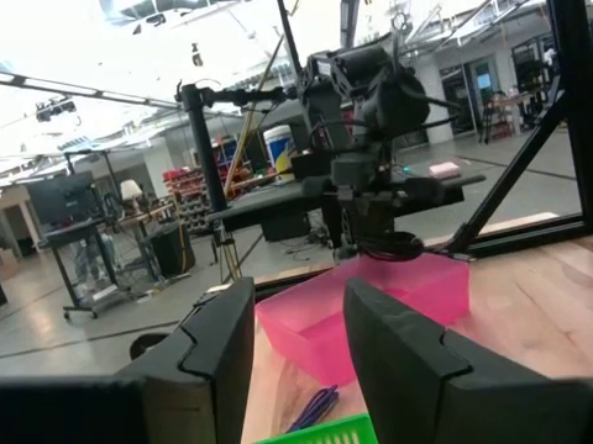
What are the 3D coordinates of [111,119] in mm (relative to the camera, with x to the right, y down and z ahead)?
(-2154, -1201, 4492)

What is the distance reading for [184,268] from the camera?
370.4 centimetres

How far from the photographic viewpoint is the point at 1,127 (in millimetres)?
4242

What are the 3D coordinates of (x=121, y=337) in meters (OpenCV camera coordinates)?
(-1.214, 0.801, 2.665)

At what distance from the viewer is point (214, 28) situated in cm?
428.7

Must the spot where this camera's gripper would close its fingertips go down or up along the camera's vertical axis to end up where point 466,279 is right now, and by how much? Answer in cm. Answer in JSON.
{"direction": "down", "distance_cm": 5.4}

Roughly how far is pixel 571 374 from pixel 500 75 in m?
4.945

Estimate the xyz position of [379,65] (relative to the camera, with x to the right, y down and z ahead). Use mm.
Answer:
(109, -207, 541)

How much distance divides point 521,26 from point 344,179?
509.3cm

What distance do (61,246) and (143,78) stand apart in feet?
6.936

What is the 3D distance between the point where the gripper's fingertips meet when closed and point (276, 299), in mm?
502

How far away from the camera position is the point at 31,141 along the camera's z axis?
436.5 centimetres

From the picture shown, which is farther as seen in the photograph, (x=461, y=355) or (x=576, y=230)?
(x=576, y=230)

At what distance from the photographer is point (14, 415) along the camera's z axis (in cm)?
3.3

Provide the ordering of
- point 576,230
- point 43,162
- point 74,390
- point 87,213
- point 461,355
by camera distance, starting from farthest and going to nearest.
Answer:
point 43,162 → point 87,213 → point 576,230 → point 461,355 → point 74,390

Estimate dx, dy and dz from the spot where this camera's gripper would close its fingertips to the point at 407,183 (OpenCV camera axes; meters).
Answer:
(0.140, -0.070, 0.419)

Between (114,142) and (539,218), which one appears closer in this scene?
(539,218)

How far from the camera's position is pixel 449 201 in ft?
3.517

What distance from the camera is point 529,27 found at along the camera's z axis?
4.526 metres

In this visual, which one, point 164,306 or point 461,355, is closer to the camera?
point 461,355

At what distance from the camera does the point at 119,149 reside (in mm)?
4471

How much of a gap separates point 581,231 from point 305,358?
1.677 feet

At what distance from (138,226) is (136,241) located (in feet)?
0.619

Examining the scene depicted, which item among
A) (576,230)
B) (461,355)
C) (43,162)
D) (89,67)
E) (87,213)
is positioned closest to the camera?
(461,355)

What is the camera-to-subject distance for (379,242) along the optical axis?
57.8 cm

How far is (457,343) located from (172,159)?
4.830m

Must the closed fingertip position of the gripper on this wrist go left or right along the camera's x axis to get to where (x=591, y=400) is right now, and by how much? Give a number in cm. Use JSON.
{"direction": "right", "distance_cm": 2.5}
